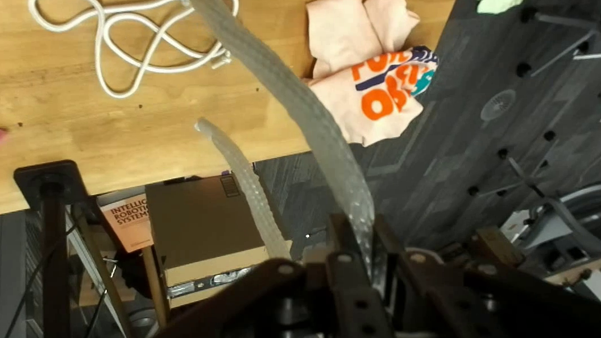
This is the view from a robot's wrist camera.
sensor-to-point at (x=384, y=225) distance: 0.5 ft.
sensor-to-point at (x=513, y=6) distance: 6.7 ft.
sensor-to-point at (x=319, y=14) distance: 1.7 ft.
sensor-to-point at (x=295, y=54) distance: 1.9 ft.
